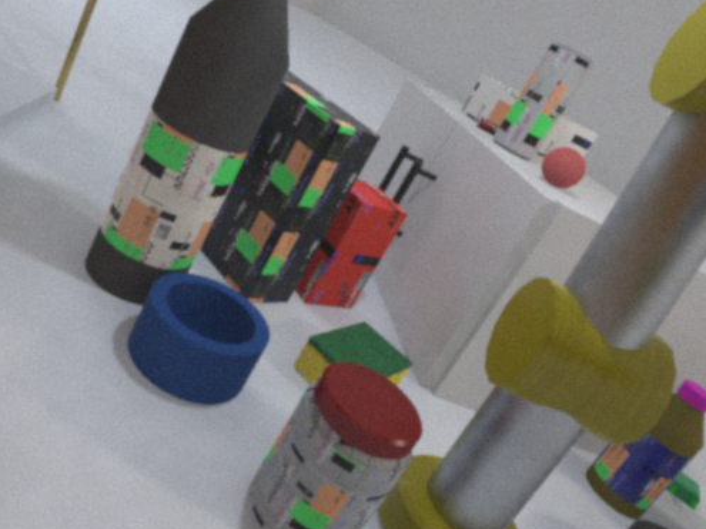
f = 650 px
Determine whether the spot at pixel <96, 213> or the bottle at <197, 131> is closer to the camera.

bottle at <197, 131>

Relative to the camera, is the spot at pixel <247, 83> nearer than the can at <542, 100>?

Yes.

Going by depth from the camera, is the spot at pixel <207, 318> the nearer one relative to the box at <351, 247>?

Yes.

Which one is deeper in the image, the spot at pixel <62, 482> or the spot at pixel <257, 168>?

spot at pixel <257, 168>

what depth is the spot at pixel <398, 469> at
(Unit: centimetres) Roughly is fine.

40

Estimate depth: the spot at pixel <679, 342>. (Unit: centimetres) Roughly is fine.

71

